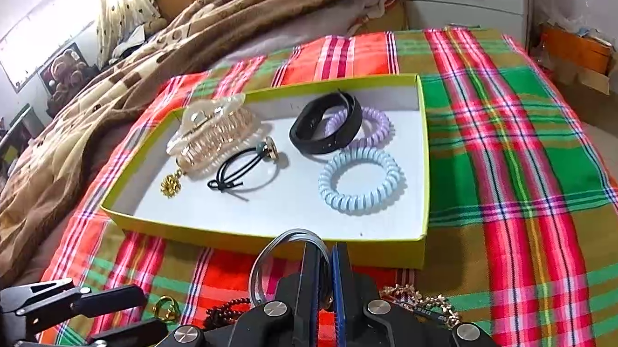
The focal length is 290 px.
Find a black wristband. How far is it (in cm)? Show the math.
Position in the image: (302, 131)
Edge pixels: (289, 135), (361, 112)
Size in pixels = √((361 - 289)² + (135 - 112)²) = 76 px
Actual size ≈ 5.9 cm
Depth = focal length · actual size / size in pixels = 290 · 5.9 / 76 = 22.5 cm
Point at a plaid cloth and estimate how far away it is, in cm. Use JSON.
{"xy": [533, 248], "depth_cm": 13.2}
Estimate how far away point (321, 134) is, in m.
0.239
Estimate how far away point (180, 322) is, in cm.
16.0
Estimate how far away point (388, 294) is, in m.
0.141
